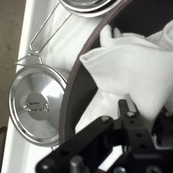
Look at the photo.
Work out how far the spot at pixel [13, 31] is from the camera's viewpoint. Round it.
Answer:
Roughly 1.43 metres
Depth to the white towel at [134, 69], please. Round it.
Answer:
Roughly 0.14 metres
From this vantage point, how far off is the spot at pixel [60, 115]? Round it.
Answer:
Roughly 0.19 metres
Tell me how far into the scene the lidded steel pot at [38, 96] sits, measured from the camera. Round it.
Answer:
Roughly 0.22 metres
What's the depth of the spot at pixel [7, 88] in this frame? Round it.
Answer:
Roughly 1.54 metres
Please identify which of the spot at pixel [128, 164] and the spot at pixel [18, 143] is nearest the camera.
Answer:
The spot at pixel [128, 164]
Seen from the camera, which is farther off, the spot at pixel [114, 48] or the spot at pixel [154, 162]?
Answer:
The spot at pixel [114, 48]
